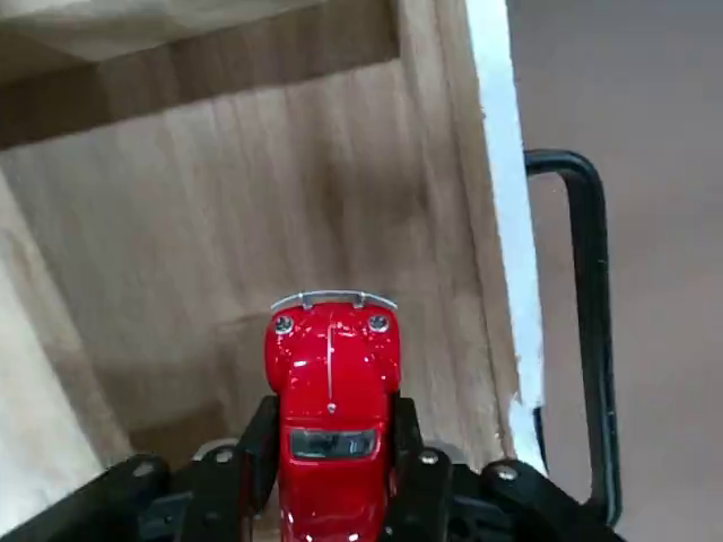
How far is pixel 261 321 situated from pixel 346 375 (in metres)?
0.070

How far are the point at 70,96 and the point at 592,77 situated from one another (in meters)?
0.276

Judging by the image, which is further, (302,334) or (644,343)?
(644,343)

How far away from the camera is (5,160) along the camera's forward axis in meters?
0.170

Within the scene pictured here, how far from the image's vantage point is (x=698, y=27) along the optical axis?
0.840 feet

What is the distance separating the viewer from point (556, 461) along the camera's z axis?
1.135ft

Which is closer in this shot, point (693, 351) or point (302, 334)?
point (302, 334)

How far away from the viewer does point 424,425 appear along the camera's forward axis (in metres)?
0.211

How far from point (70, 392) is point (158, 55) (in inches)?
4.72

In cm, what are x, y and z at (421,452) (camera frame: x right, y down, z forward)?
(1.5, 4.4, 11.0)

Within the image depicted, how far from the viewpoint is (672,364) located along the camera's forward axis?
0.322 meters

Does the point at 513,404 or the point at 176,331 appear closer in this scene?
the point at 513,404

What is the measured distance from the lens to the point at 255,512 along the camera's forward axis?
119 millimetres

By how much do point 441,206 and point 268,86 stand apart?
0.079m

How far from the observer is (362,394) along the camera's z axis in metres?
0.131

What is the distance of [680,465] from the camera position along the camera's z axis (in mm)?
348

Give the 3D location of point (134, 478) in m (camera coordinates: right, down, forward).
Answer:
(-0.052, 0.046, 0.098)

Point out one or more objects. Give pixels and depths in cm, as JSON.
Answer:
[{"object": "red toy car", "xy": [330, 419], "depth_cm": 12.7}]
